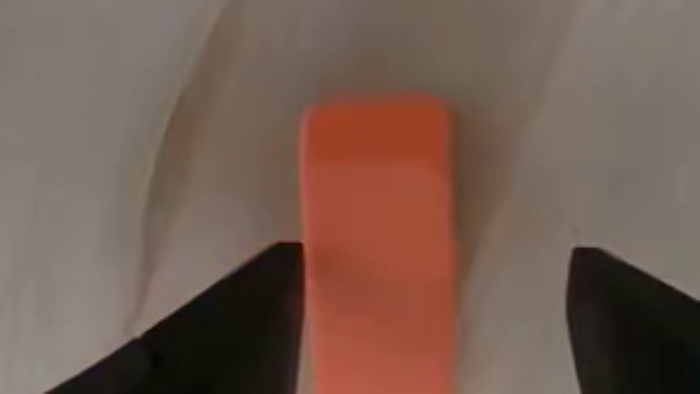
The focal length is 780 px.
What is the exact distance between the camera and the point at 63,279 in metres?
0.13

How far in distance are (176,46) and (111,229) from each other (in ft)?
0.10

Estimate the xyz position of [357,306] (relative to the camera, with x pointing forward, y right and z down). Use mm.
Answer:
(116, 1, 16)

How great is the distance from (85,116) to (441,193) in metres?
0.06

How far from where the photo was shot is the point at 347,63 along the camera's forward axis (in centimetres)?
11.7

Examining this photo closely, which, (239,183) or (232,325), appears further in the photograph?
(239,183)

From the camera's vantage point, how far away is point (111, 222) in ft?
0.41

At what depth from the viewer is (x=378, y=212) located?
0.11 metres

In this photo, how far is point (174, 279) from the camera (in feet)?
0.42

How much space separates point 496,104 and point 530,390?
4.9cm

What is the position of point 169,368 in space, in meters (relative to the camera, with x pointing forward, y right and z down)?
(0.069, -0.016, 0.015)

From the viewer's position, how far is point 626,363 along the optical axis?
0.09 metres

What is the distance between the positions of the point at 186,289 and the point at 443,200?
46 millimetres

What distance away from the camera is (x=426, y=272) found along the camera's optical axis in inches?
4.48

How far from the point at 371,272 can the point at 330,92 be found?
0.03 m

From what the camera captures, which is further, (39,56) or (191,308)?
(39,56)

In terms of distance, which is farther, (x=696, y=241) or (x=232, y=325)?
(x=696, y=241)

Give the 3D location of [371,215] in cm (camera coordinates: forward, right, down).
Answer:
(11.1, 0.3, 0.2)

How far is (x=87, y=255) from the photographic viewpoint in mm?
128

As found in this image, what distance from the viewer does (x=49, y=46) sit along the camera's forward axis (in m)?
0.12
